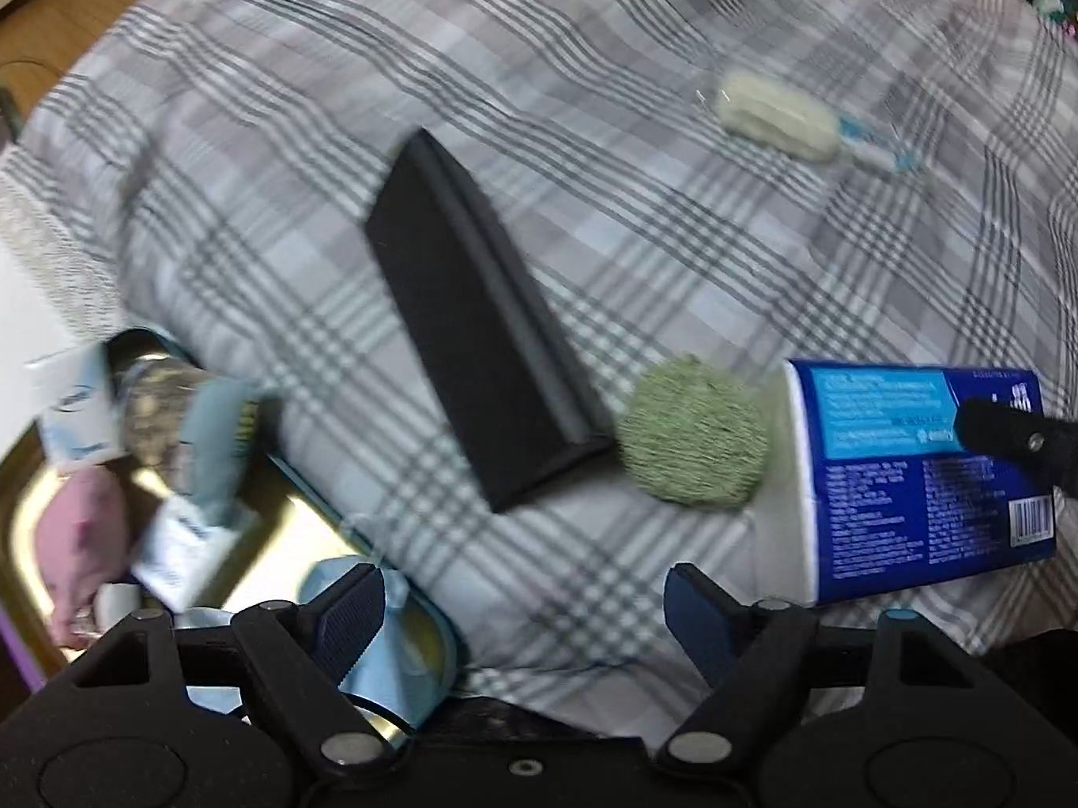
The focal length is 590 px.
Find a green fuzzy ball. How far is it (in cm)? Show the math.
Location: (691, 430)
Endpoints: (628, 403), (763, 470)
Apparent span = sqrt((763 - 628)^2 + (470 - 403)^2) = 151 px
True span: about 6.0 cm
Distance from the camera = focal length * true span / apparent span = 590 * 6.0 / 151 = 23.4 cm
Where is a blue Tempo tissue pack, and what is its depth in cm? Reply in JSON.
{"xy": [872, 497], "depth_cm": 19.8}
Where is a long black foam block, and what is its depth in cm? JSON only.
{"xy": [525, 412], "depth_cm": 21.8}
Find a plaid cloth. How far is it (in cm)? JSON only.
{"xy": [209, 159], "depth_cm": 30.3}
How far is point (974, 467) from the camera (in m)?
0.20
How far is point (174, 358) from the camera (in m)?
0.30
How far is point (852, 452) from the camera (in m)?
0.20
